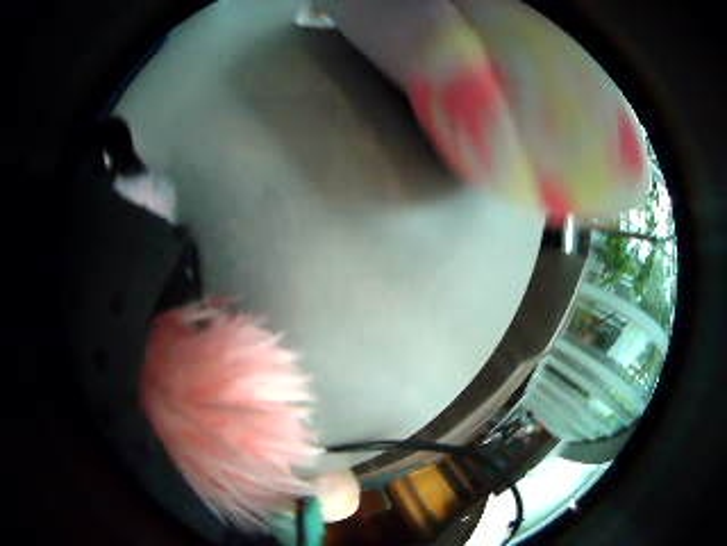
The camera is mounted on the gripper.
How far does the camera sit from point 305,340, in mm? Tell me briefly.
Answer:
The depth is 69 millimetres.
How far does the camera sit from point 403,408, in mm? Tell me briefly.
Answer:
The depth is 104 millimetres.
How far does the camera sit from point 435,378, in mm? Tell me briefly.
Answer:
The depth is 104 millimetres.
How far does the camera sit from point 332,194, in mm? Tell me briefly.
Answer:
The depth is 61 millimetres.
How far does the camera sit from point 448,255, in mm? Tell me briefly.
Answer:
The depth is 80 millimetres.
How far does the camera sit from point 507,221, in mm? Tell me briefly.
Answer:
The depth is 90 millimetres.
